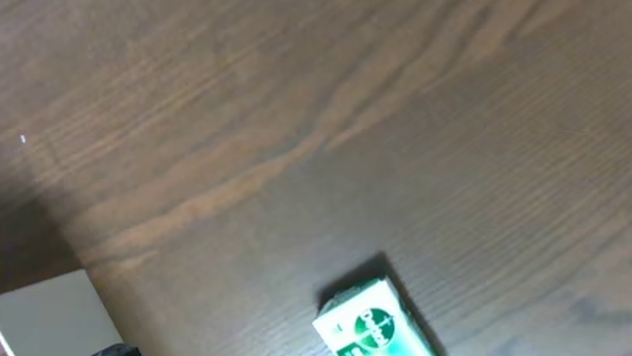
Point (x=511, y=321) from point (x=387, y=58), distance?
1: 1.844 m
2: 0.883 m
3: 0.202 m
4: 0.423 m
3
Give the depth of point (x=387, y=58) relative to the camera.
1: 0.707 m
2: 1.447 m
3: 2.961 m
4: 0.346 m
4
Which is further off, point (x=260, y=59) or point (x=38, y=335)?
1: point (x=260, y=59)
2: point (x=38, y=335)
1
